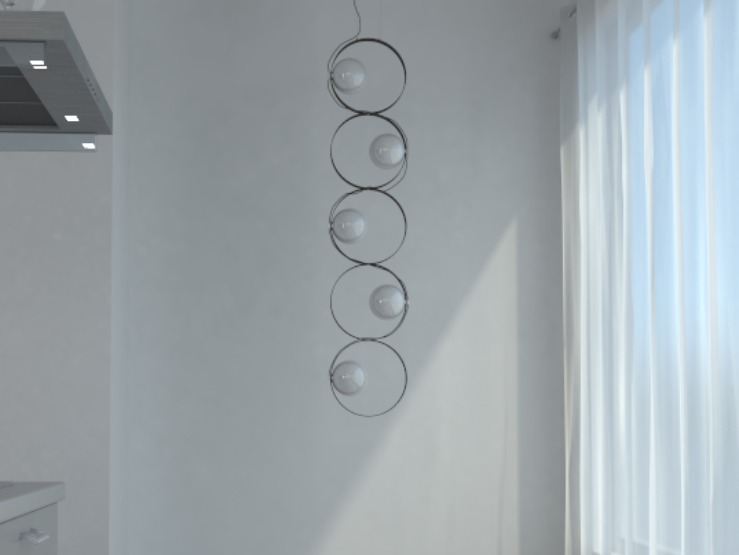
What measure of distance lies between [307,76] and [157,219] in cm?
105

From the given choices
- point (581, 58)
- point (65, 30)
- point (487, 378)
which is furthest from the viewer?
point (487, 378)

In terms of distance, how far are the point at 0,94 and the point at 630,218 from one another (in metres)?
2.55

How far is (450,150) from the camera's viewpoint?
6.25 m

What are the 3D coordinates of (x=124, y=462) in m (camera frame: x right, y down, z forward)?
(-1.15, 0.86, 5.63)

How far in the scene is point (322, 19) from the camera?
6.27 m

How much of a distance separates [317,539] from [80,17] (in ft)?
8.81

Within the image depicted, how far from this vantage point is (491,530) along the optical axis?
604 centimetres

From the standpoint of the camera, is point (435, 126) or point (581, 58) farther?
point (435, 126)

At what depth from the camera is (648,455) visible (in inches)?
188

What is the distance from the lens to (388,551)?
5980mm

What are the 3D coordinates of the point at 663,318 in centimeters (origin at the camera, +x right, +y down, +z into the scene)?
(109, 15, 455)

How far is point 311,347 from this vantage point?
6069 mm

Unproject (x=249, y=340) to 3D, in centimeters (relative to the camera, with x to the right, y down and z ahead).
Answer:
(-60, 32, 604)

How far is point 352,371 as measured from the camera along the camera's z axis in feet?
17.5

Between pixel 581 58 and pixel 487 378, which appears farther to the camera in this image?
pixel 487 378

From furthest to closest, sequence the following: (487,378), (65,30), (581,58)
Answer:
(487,378), (581,58), (65,30)

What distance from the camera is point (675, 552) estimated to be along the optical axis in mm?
4419

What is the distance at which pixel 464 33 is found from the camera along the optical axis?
6.33m

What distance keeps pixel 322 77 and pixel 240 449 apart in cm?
191

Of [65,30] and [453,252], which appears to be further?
[453,252]

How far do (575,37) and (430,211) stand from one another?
1.08 meters

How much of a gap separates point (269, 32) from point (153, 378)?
6.02 feet
